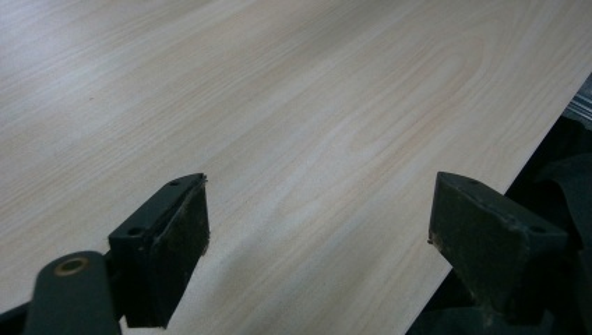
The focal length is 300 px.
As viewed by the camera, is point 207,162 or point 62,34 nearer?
point 207,162

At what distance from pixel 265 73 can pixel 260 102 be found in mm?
22

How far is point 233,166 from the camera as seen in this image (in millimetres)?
143

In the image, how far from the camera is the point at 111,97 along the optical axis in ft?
0.533

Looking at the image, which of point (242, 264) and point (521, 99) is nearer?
point (242, 264)

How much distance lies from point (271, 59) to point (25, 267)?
152 mm

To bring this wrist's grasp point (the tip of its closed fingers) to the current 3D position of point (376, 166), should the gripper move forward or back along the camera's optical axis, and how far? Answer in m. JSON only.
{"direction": "forward", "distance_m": 0.032}

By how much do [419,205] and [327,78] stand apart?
8.6cm

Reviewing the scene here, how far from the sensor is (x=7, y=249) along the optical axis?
0.121 meters

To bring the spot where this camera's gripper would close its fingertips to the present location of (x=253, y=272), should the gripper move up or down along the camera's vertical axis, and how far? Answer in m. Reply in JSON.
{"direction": "down", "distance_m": 0.034}

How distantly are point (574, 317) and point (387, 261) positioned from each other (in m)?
0.070

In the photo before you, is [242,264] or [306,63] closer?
[242,264]

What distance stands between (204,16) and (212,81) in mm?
61

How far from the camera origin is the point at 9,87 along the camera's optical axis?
0.164m

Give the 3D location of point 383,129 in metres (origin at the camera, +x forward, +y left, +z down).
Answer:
(0.157, -0.045, -0.020)

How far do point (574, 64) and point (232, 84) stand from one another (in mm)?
209

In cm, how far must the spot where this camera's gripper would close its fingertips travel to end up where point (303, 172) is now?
3.1

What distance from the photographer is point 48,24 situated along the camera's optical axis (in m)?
0.190

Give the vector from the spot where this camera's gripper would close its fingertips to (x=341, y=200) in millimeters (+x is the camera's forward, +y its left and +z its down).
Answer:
(23, -11, 7)

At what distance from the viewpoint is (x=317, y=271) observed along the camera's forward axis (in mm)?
121

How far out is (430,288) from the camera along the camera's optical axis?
0.119m

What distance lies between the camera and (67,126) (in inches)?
5.98

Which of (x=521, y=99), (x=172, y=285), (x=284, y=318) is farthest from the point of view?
(x=521, y=99)

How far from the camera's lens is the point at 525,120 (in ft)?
0.535

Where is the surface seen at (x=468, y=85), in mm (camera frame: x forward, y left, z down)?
(175, -100, -48)

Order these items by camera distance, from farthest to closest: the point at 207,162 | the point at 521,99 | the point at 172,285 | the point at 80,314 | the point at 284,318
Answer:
the point at 521,99 > the point at 207,162 > the point at 284,318 > the point at 172,285 > the point at 80,314

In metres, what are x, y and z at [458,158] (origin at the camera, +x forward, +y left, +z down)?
(0.150, -0.081, -0.005)
